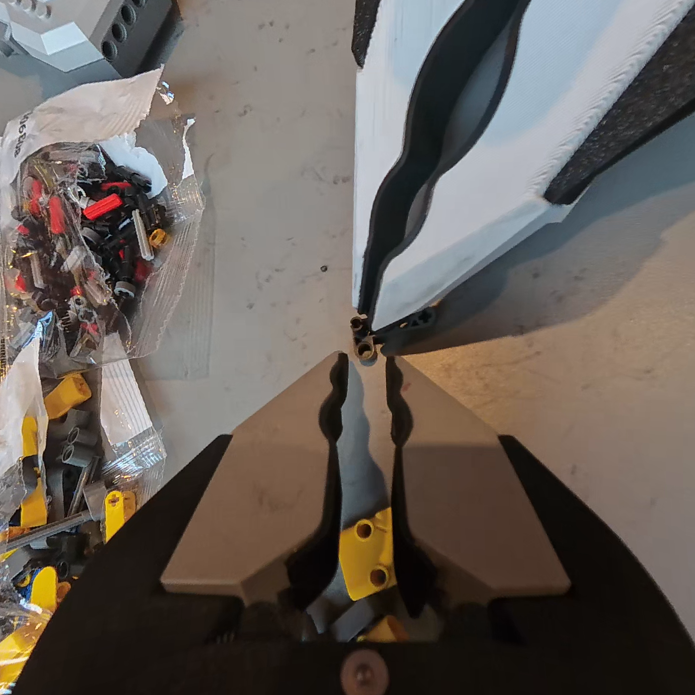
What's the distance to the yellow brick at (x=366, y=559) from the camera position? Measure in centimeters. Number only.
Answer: 13.2
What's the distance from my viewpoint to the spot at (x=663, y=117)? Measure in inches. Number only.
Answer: 2.8
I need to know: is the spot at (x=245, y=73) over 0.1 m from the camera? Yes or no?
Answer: Yes
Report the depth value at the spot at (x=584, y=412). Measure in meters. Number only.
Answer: 0.135
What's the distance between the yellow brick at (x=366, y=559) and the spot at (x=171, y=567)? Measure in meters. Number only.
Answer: 0.086
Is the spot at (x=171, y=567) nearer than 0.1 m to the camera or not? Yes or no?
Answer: Yes
